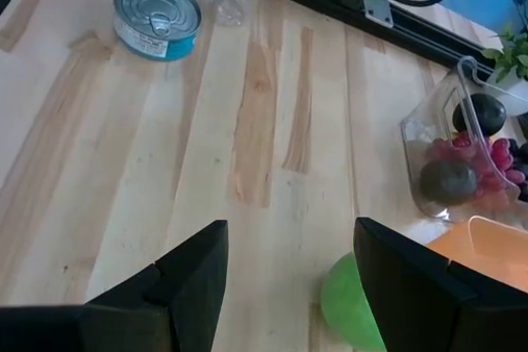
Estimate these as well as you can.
Query: Give the end-effector-frame move to the green apple, all three parts. Give it in centimetres.
Result: The green apple is 5.0 centimeters to the right, 11.9 centimeters down and 10.5 centimeters forward.
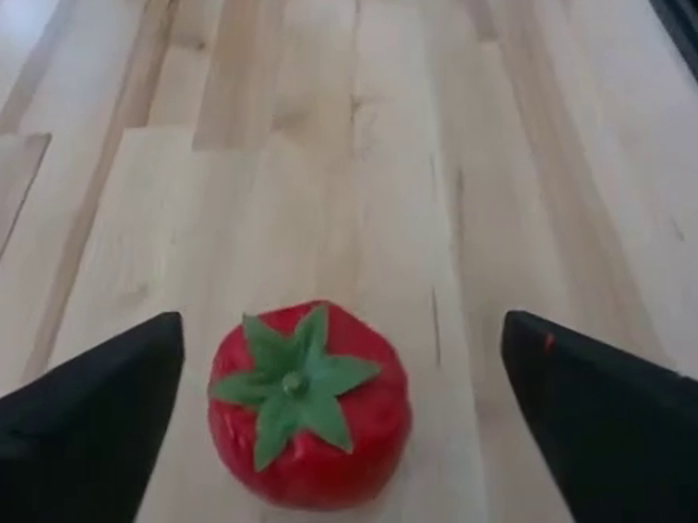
Query: Give the end-effector-frame move to the tomato at (x=308, y=405), all three parts. Give it in centimetres.
Result: The tomato at (x=308, y=405) is 0.8 centimeters to the left, 3.6 centimeters down and 2.2 centimeters forward.
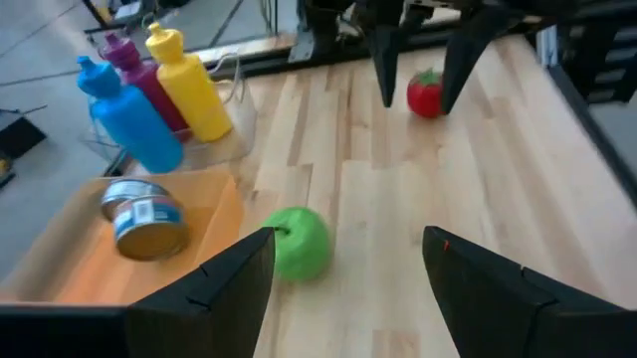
Query: Give the end-effector-frame move to the apple, all three parts. Give it in centimetres.
Result: The apple is 3.4 centimeters to the left, 11.1 centimeters down and 18.5 centimeters forward.
